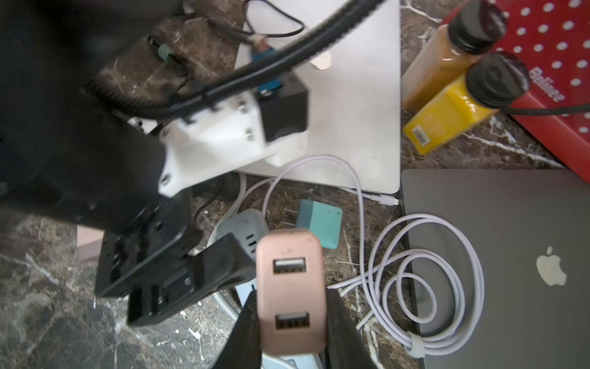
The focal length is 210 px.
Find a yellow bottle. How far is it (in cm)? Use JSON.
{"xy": [494, 82], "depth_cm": 16.1}
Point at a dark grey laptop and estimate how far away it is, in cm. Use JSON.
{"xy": [521, 213], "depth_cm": 23.7}
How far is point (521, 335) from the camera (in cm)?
20.7
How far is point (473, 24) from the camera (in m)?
0.17
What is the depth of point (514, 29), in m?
0.23
